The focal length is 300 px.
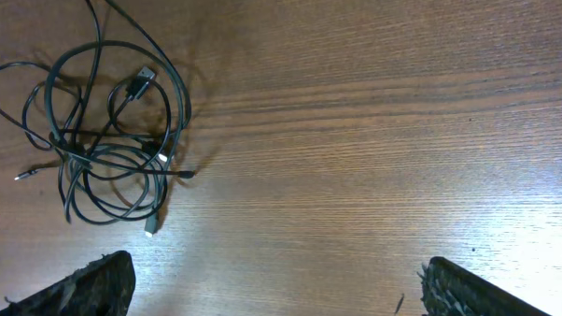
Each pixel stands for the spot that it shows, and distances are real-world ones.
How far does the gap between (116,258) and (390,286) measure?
246 mm

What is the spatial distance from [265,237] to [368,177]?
0.372 ft

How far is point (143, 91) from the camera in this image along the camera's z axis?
29.1 cm

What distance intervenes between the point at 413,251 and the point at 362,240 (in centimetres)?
4.2

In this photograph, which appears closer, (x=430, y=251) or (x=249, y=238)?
(x=430, y=251)

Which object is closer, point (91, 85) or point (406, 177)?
point (406, 177)

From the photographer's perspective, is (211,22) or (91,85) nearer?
(211,22)

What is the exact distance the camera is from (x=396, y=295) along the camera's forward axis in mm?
267

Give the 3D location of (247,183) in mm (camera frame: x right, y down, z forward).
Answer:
(-31, 24, 285)

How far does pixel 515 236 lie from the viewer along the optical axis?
0.23 meters

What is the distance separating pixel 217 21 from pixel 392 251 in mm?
247

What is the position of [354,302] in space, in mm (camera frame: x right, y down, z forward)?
(68, 134, 280)

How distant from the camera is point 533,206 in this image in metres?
0.22

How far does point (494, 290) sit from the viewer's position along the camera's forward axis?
0.07 m

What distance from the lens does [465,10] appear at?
0.21 m

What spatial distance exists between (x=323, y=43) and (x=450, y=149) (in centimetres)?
12.7

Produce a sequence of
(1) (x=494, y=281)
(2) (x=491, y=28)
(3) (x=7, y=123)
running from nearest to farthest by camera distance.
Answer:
1. (2) (x=491, y=28)
2. (1) (x=494, y=281)
3. (3) (x=7, y=123)

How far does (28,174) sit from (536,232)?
0.52 meters

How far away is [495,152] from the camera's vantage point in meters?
0.22

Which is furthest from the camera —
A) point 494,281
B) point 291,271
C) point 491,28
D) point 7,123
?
point 7,123

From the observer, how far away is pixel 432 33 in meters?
0.22

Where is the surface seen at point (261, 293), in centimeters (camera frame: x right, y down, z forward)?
(-1.9, 13.7, 30.7)

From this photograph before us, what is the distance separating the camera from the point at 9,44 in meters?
0.33
